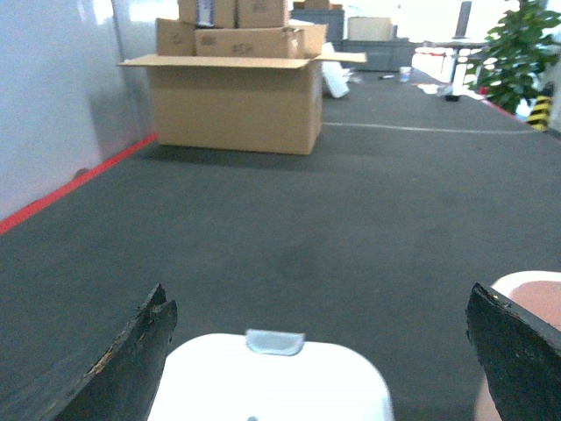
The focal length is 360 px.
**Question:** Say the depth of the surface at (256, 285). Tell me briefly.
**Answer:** In camera coordinates, the surface at (256, 285) has a depth of 512 mm.

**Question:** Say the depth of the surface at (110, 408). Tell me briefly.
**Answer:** In camera coordinates, the surface at (110, 408) has a depth of 73 mm.

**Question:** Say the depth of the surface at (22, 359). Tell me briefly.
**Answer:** In camera coordinates, the surface at (22, 359) has a depth of 400 mm.

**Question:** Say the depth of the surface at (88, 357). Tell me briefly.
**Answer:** In camera coordinates, the surface at (88, 357) has a depth of 70 mm.

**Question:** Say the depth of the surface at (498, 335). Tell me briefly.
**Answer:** In camera coordinates, the surface at (498, 335) has a depth of 87 mm.

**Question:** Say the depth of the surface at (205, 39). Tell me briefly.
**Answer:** In camera coordinates, the surface at (205, 39) has a depth of 941 mm.

